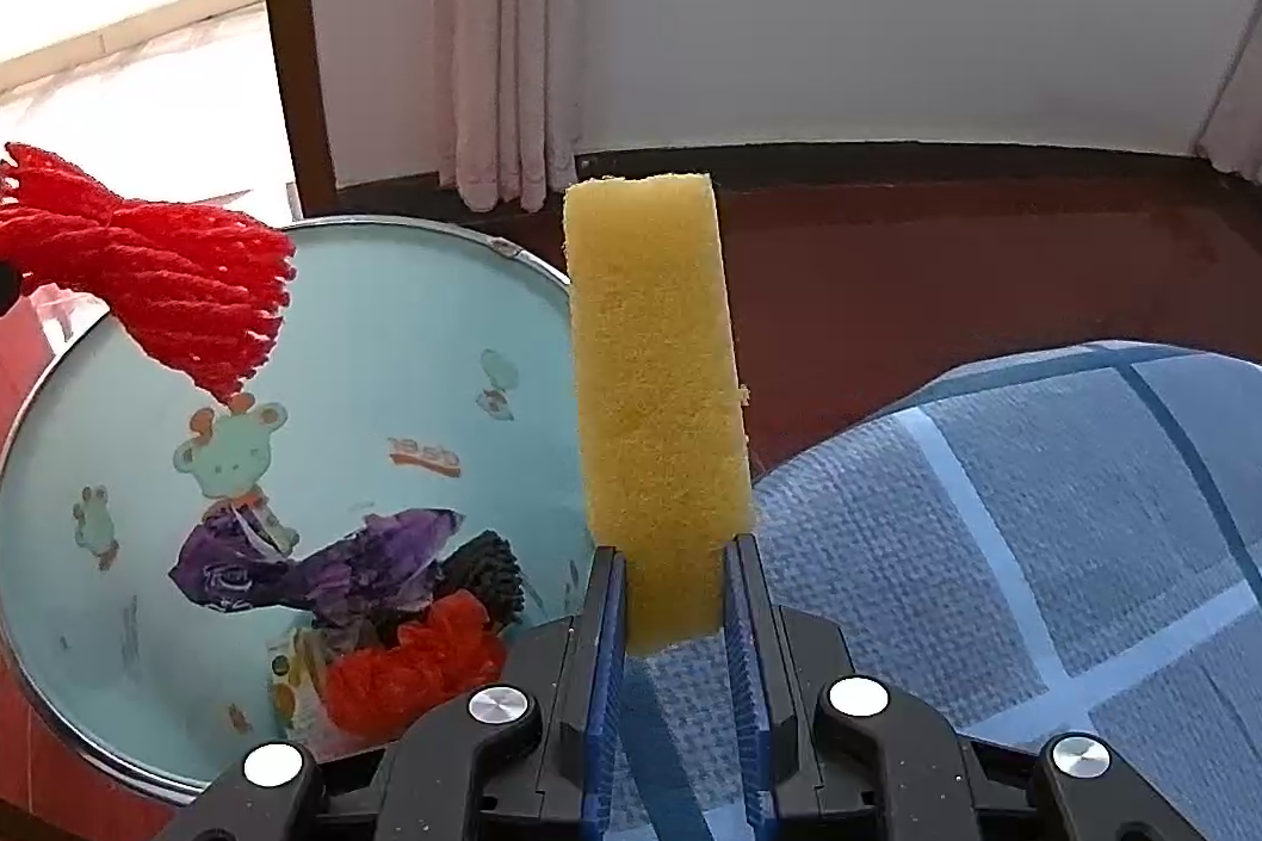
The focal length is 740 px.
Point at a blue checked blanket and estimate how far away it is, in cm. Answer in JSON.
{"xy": [1090, 529], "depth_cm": 19.2}
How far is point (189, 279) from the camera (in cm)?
16.2
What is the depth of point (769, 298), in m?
1.246
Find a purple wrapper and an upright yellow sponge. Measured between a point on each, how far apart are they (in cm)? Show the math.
Purple wrapper: pixel (315, 570), depth ~ 31.1 cm
Upright yellow sponge: pixel (657, 383), depth ~ 13.3 cm
Offset across the image ~ 18.6 cm
Depth offset = 31.1 - 13.3 = 17.8 cm
Distance = sqrt(offset across the image**2 + depth offset**2) = sqrt(18.6**2 + 17.8**2) = 25.7 cm
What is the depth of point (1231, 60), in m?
1.569
